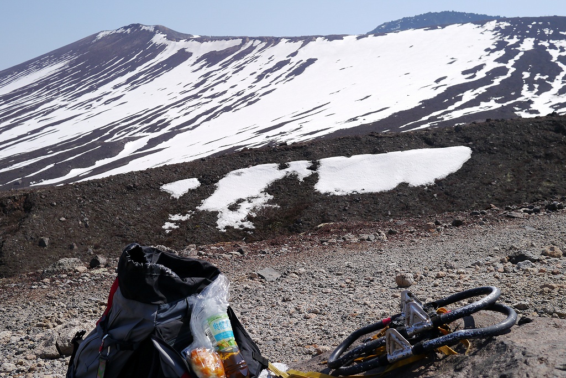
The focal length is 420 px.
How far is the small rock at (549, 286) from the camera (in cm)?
627.3
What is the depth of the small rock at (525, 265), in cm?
783.6
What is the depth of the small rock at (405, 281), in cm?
801.6
